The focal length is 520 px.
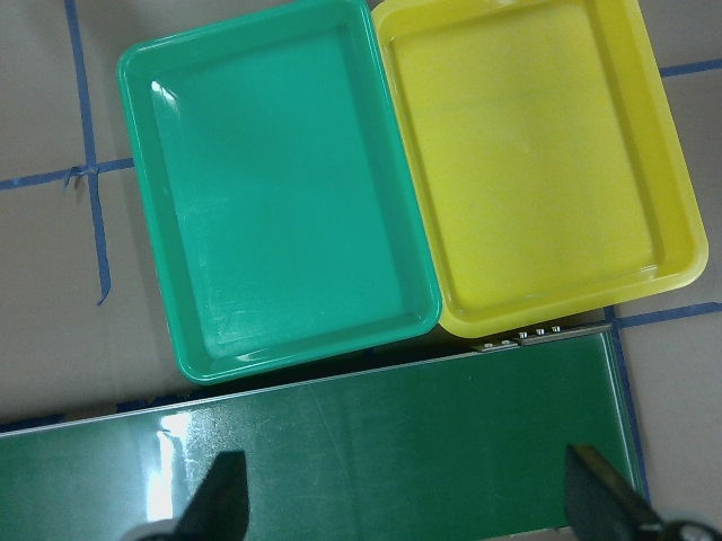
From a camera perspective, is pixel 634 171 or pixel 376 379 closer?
pixel 376 379

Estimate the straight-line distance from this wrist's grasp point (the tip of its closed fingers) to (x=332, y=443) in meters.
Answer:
0.291

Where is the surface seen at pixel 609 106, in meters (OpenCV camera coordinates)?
(0.245, -0.163, 0.520)

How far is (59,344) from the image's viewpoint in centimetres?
51.1

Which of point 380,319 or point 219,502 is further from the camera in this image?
point 380,319

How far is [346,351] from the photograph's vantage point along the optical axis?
479mm

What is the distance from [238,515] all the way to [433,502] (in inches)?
13.10

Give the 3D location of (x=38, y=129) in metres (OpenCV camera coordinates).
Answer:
(-0.327, -0.143, 0.526)

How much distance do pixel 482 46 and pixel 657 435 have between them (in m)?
0.417

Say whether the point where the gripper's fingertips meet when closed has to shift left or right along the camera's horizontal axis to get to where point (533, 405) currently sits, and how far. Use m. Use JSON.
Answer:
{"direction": "right", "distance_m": 0.129}

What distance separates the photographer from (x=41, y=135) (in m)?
0.526

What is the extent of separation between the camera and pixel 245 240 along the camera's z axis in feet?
1.680

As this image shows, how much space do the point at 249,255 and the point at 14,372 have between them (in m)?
0.257

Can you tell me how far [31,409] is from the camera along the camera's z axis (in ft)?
1.662

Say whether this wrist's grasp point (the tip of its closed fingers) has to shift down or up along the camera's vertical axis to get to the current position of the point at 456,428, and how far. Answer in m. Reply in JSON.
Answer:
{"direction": "down", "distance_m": 0.074}

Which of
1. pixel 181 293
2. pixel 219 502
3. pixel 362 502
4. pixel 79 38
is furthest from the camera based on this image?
pixel 79 38

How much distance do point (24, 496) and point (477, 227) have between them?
18.27 inches

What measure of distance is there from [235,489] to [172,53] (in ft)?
1.611

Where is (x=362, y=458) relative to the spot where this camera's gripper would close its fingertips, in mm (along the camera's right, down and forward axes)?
(-12, 98, 275)

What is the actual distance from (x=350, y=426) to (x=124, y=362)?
0.774 ft

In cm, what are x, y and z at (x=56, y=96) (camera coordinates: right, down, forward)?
(-31.0, -17.7, 52.9)

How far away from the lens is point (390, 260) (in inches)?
19.99

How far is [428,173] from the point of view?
51.8 cm

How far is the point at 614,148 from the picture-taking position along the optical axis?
1.698 feet

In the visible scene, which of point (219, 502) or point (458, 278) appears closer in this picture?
point (219, 502)

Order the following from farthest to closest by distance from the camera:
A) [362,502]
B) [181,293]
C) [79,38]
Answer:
[79,38] > [181,293] > [362,502]

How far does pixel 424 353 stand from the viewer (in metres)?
0.506
